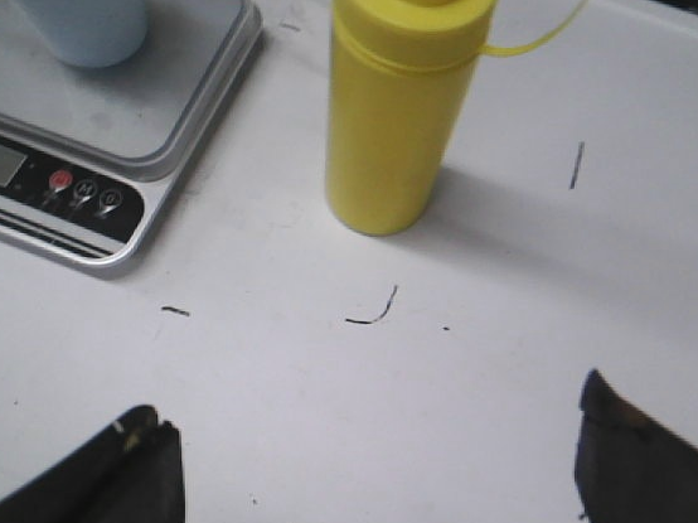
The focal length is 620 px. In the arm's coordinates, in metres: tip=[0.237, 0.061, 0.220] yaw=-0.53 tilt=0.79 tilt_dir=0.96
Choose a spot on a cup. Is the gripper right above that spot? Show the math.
Cup: at (91, 25)
Where the gripper would land: (344, 518)
Offset right in the picture ~ -0.128 m
Offset up in the picture ~ 0.225 m
Picture right, in the arm's axes = (cos(yaw), sin(yaw)) = (cos(-0.53), sin(-0.53)) = (0.863, -0.506)
Picture up, in the arm's axes = (-sin(yaw), cos(yaw)) = (0.506, 0.863)
Move = offset right * picture right + offset up * picture up = -0.128 * (0.863, -0.506) + 0.225 * (0.506, 0.863) = (0.003, 0.259) m
New position = tip + move = (0.237, 0.061) + (0.003, 0.259) = (0.240, 0.320) m
Distance to move = sqrt(0.003**2 + 0.259**2) = 0.259 m
Lined up (within 0.02 m)? 0.259 >= 0.02, so no
